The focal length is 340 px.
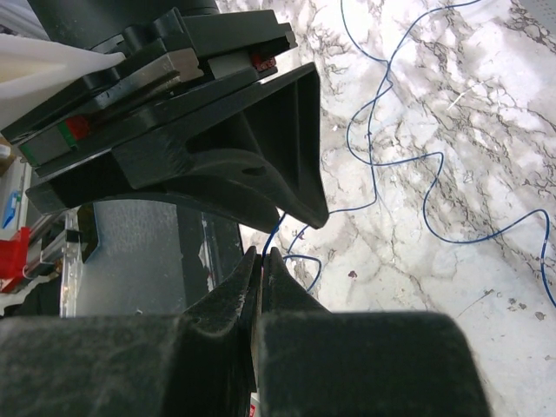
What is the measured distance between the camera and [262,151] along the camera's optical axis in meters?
0.137

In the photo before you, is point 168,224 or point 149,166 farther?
point 168,224

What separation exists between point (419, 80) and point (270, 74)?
25.9 cm

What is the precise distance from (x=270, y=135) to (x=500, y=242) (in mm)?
233

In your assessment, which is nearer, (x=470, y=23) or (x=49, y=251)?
(x=470, y=23)

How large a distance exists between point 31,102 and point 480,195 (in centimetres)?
31.4

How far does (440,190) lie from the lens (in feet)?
1.029

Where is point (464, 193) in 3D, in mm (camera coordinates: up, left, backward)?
(16, -163, -300)

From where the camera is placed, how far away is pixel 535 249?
0.259 meters

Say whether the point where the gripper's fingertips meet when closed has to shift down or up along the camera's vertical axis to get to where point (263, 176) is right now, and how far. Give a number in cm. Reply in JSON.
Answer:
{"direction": "up", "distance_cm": 3.2}

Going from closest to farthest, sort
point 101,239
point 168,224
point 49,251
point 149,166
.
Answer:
point 149,166
point 168,224
point 101,239
point 49,251

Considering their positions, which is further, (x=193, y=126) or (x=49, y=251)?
(x=49, y=251)

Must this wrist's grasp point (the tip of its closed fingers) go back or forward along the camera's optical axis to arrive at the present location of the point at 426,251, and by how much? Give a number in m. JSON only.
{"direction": "forward", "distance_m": 0.161}

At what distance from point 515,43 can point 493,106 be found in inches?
2.34

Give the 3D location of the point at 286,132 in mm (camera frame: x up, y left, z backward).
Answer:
(34, -2, -147)

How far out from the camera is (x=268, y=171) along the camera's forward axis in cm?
12.4

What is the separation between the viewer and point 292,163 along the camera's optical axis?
15.3 centimetres

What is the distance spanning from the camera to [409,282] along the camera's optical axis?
0.313m

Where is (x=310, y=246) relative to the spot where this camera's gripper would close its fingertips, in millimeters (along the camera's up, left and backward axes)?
(-21, -40, -242)

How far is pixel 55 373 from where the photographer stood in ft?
0.100

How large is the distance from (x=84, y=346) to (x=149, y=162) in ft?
0.192

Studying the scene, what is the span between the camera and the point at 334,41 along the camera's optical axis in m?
0.434

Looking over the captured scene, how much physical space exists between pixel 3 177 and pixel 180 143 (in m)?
2.728

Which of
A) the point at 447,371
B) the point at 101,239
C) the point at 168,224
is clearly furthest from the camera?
the point at 101,239

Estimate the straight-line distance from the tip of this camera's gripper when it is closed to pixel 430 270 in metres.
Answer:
0.212

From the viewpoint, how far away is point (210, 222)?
0.512m

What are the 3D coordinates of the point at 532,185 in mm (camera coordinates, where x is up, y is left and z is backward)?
(20, -202, -269)
